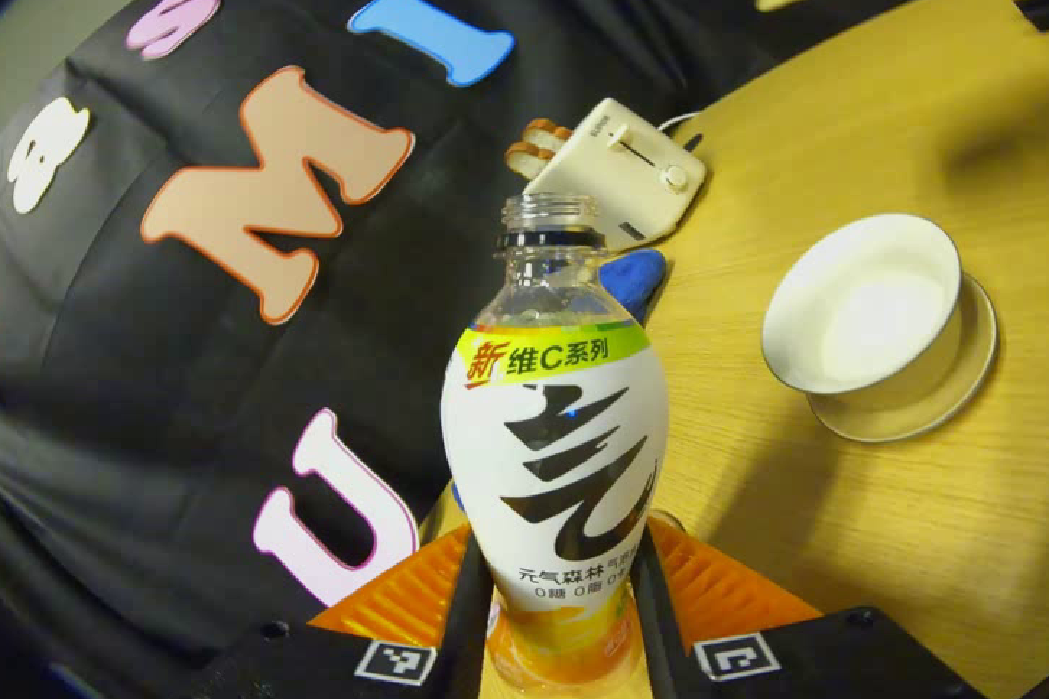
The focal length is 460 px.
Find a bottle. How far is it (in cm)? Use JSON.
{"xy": [551, 403], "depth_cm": 9.3}
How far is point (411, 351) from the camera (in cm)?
65.3
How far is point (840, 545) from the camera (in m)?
0.140
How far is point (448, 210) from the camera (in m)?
0.663
